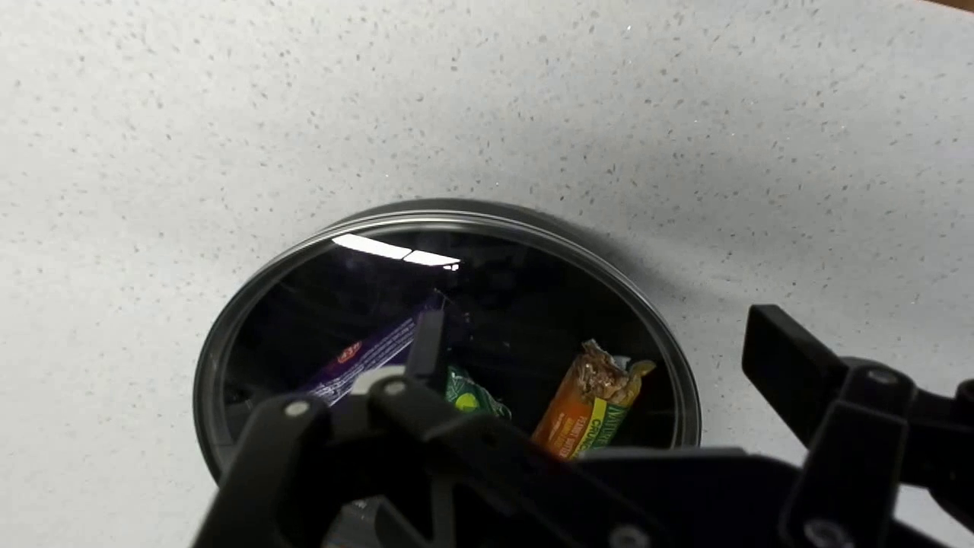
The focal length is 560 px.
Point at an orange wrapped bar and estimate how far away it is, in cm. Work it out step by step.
Position in the image: (583, 411)
Edges: (561, 384), (622, 419)
Span in pixels = √((622 − 561)² + (419 − 384)²) = 70 px
Actual span ≈ 4.1 cm
Distance from the camera = focal length × actual span / span in pixels = 560 × 4.1 / 70 = 32.8 cm
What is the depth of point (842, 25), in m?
0.269
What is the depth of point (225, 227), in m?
0.325
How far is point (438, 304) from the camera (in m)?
0.324
